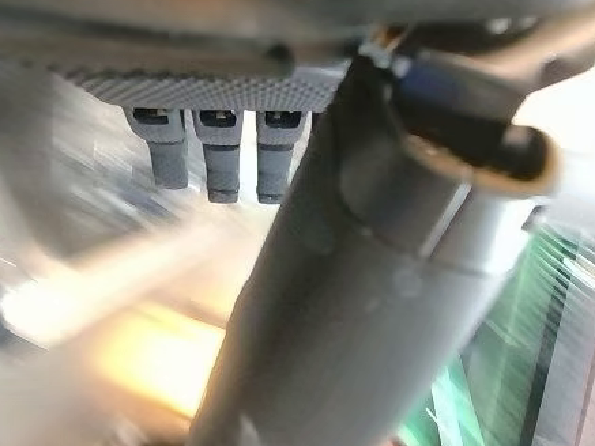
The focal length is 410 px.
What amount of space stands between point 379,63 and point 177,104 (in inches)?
1.94

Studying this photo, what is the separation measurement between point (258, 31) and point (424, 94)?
22mm

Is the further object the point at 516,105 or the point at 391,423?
the point at 391,423

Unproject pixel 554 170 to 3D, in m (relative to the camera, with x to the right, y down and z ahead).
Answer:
(0.031, -0.006, 0.052)

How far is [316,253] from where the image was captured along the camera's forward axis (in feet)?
0.199

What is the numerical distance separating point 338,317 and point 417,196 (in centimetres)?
2.2

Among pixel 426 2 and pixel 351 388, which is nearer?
pixel 426 2

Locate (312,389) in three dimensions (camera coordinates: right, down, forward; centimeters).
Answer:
(0.2, 2.9, 7.0)

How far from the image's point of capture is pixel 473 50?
0.167 feet

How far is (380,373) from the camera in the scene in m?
0.067

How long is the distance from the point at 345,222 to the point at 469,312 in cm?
2.4

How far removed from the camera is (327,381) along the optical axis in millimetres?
69

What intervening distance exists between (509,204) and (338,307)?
27mm

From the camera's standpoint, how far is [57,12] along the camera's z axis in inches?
1.91

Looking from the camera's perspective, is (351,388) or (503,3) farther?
(351,388)

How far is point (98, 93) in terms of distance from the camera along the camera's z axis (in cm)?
7.7

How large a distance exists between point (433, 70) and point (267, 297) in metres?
0.042

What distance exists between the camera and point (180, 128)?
0.131 m

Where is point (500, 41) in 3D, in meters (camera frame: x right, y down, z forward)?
(0.024, -0.022, 0.051)

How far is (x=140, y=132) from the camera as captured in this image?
0.127 m

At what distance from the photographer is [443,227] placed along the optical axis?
0.173 ft
